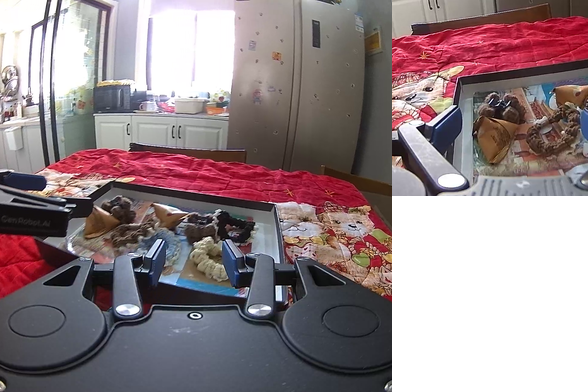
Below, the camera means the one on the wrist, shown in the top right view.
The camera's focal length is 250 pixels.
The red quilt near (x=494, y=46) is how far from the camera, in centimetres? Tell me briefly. In this image, the depth of the red quilt near (x=494, y=46) is roughly 52.7 centimetres.
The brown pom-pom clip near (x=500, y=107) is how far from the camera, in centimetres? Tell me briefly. In this image, the depth of the brown pom-pom clip near (x=500, y=107) is roughly 30.5 centimetres.
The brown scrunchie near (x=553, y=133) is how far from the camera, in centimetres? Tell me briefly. In this image, the depth of the brown scrunchie near (x=553, y=133) is roughly 28.4 centimetres.
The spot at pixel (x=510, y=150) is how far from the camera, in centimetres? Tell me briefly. In this image, the depth of the spot at pixel (x=510, y=150) is roughly 28.2 centimetres.
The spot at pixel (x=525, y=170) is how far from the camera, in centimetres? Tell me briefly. In this image, the depth of the spot at pixel (x=525, y=170) is roughly 25.4 centimetres.
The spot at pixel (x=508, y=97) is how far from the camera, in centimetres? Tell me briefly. In this image, the depth of the spot at pixel (x=508, y=97) is roughly 31.2 centimetres.
